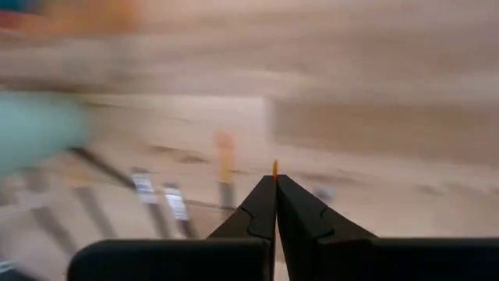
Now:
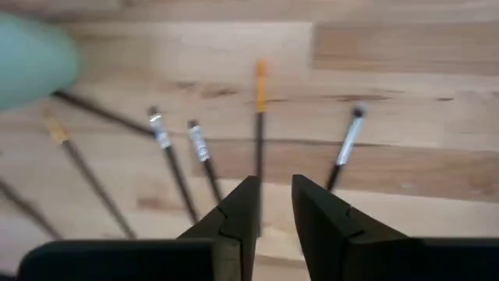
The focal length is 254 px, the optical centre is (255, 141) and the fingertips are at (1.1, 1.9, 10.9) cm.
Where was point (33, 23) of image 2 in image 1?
[48, 94]
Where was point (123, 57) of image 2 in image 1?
[116, 122]
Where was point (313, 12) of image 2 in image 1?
[268, 89]
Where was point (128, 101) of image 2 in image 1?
[122, 160]
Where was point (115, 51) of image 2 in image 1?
[110, 118]
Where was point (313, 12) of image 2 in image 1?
[269, 88]
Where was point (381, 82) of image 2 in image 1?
[335, 162]
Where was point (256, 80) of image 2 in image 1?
[220, 151]
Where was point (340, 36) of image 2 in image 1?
[296, 112]
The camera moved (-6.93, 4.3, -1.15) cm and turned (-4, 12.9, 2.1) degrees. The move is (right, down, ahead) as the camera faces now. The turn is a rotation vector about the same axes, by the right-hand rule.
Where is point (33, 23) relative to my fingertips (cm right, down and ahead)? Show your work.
Same point in image 1: (48, 94)
Lens distortion: small
With the camera's turn undone = (48, 94) rotated by (4, -12.9, -2.1) degrees = (-79, 71)
Shift in x = -79 − 33 = -112 px
Pixels from centre = -79 − 255 = -334 px
Depth = (focal length × move right − pixels from centre × move ahead) / shift = (254 × (-6.93) − (-334) × (-1.15)) / (-112) = (-1760.22 − 384.1) / (-112) = -2144.32 / (-112) = 19.1 cm
Right of the camera ≈ -16.9 cm
Down from the camera ≈ -8.9 cm
Offset = (right, down, depth) − fingertips = (-16.9, -8.9, 19.1) − (1.1, 1.9, 10.9) = (-18.0, -10.8, 8.2) cm
Would closing now pinch that exact spot? no
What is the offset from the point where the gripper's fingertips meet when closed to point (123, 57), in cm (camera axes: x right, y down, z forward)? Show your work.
Same point in image 1: (116, 122)
Lens distortion: small
With the camera's turn undone = (116, 122) rotated by (4, -12.9, -2.1) degrees = (27, 106)
Shift in x = 27 − 123 = -96 px
Pixels from centre = 27 − 255 = -228 px
Depth = (focal length × move right − pixels from centre × move ahead) / shift = (254 × (-6.93) − (-228) × (-1.15)) / (-96) = (-1760.22 − 262.2) / (-96) = -2022.42 / (-96) = 21.1 cm
Right of the camera = (x − centre x) × depth / focal length = (123 − 255) × 21.1 / 254 = -11.0 cm
Down from the camera = (y − centre y) × depth / focal length = (57 − 141) × 21.1 / 254 = -7.0 cm
Offset = (right, down, depth) − fingertips = (-11.0, -7.0, 21.1) − (1.1, 1.9, 10.9) = (-12.1, -8.9, 10.2) cm
Would closing now pinch that exact spot? no
